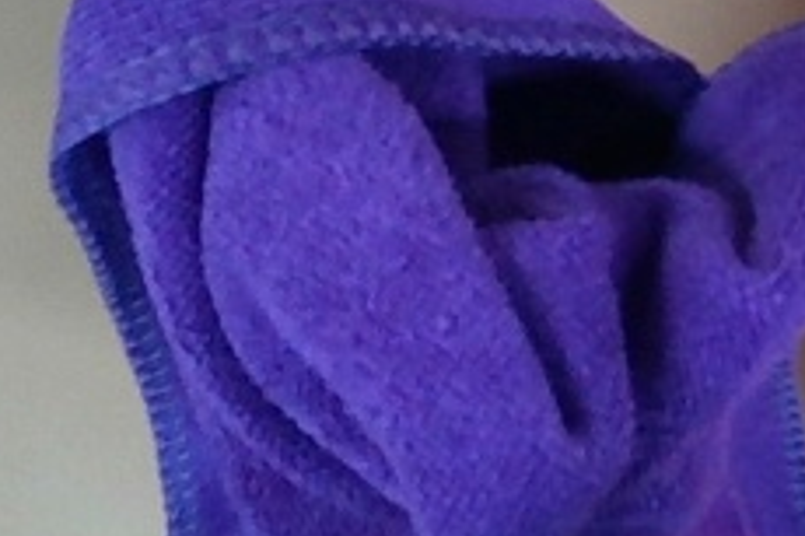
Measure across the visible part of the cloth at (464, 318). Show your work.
Actual size ≈ 12.5 cm
Edges: (84, 246), (792, 381)
Apparent size = sqrt((792 - 84)^2 + (381 - 246)^2) = 721 px
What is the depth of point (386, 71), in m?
0.216
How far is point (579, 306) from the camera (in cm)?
20.2
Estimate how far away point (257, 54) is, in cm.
19.5
